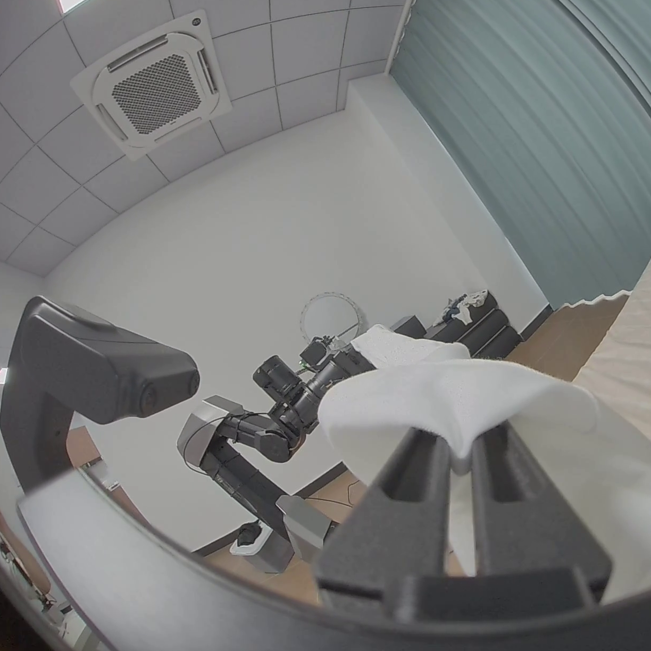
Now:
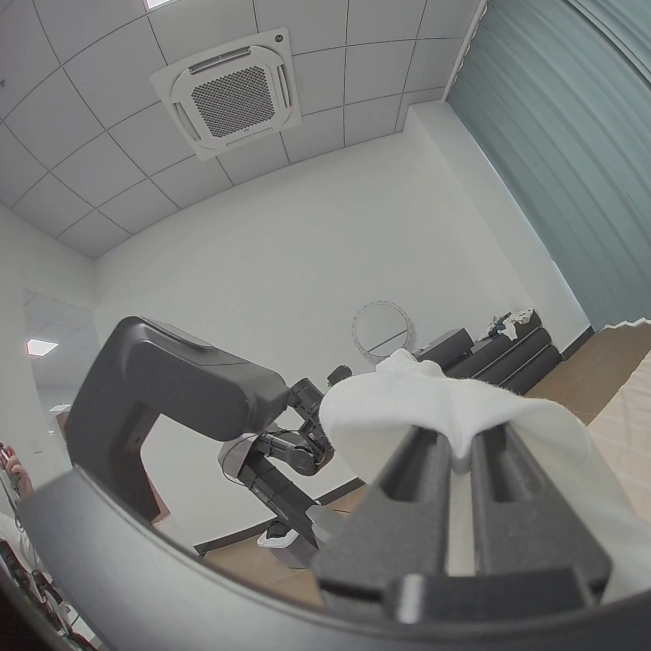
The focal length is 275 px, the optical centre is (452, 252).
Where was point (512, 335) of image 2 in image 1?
[467, 319]
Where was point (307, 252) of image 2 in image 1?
[248, 247]
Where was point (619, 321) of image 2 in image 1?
[577, 300]
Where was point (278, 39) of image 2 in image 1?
[195, 22]
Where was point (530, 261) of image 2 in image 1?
[482, 240]
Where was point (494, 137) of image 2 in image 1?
[440, 111]
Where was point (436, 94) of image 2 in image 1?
[378, 68]
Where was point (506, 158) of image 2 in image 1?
[453, 133]
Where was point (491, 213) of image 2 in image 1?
[439, 192]
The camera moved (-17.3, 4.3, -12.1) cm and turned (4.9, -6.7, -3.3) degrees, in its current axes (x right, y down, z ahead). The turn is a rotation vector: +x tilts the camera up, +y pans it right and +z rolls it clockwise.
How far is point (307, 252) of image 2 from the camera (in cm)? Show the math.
Match in image 1: (248, 247)
Lens distortion: too large to triangulate
Depth ≈ 229.8 cm
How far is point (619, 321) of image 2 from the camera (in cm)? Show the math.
Match in image 1: (577, 300)
Lens distortion: too large to triangulate
Depth ≈ 215.8 cm
